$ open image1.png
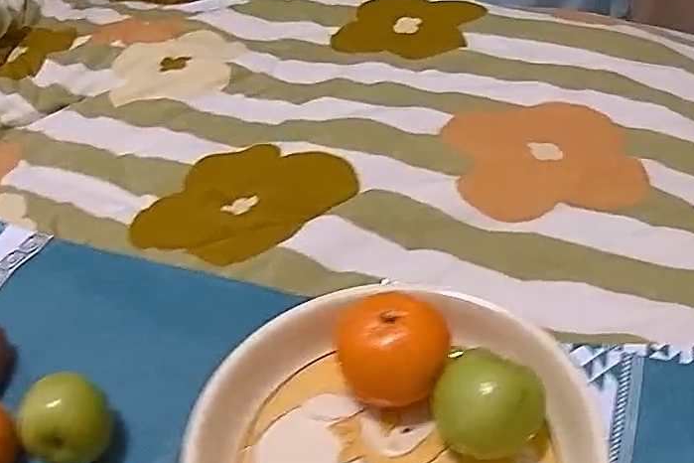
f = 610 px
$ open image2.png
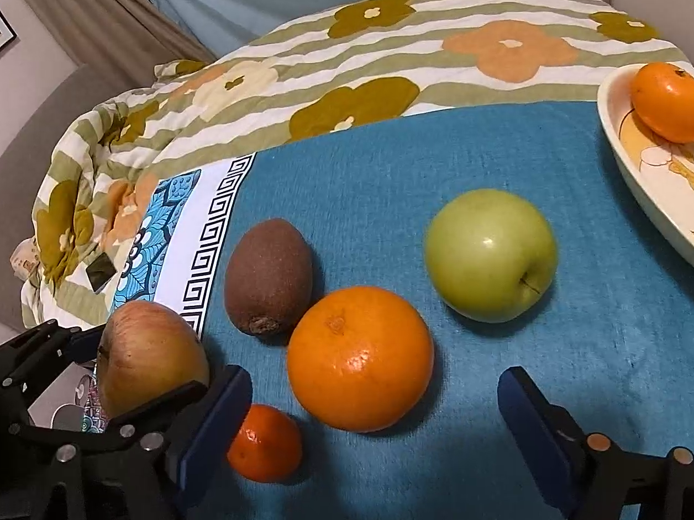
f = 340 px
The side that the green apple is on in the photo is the right.
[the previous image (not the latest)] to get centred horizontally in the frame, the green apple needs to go left.
